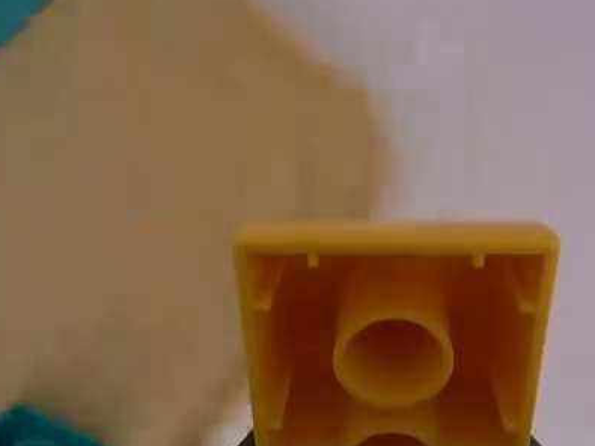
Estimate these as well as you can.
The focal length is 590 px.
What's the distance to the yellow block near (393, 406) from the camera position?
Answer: 63 millimetres.
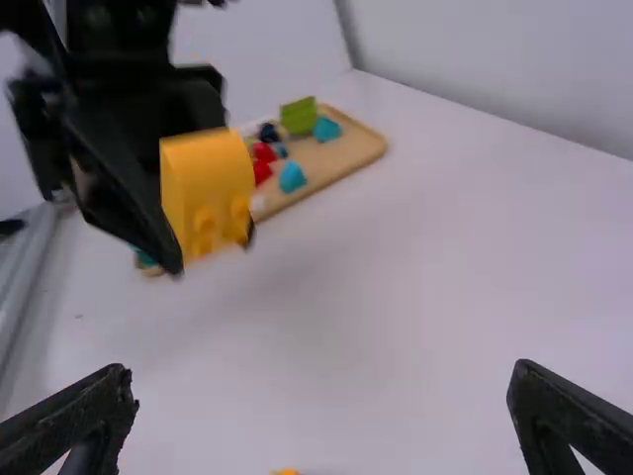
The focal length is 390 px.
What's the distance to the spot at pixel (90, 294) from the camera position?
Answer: 523 millimetres.
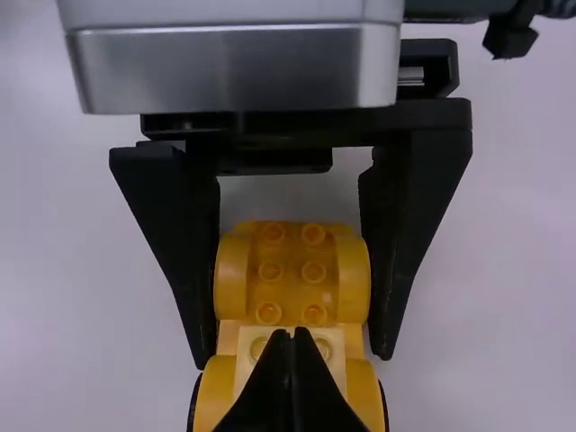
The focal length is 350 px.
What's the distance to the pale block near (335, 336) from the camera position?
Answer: 106 millimetres.
